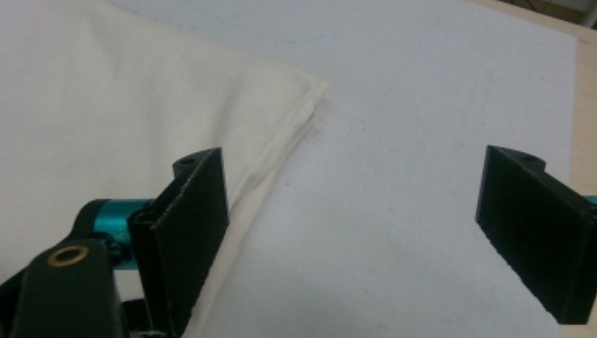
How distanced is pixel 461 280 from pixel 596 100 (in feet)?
0.705

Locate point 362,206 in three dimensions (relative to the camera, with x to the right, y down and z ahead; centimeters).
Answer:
(3.2, 1.9, 18.0)

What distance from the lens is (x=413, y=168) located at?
0.200 metres

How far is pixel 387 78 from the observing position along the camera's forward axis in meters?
0.258

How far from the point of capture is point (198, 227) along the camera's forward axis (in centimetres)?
8.6

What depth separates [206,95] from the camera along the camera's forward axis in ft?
0.751

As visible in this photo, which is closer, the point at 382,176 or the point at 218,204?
the point at 218,204

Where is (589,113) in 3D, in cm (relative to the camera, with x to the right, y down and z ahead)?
(21.1, -4.0, 25.0)

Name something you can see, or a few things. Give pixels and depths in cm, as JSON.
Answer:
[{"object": "cloth", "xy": [90, 98], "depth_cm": 21.8}]

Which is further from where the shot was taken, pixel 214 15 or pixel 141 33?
pixel 214 15

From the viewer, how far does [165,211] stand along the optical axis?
0.238 feet

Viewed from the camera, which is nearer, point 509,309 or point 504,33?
point 509,309

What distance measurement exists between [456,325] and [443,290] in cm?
1.5

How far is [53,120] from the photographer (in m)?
0.203

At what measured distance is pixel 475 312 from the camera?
0.479 ft

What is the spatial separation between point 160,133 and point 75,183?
4.8cm

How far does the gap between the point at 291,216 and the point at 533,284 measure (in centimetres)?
11.0

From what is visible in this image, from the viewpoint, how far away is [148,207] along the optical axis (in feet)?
0.243
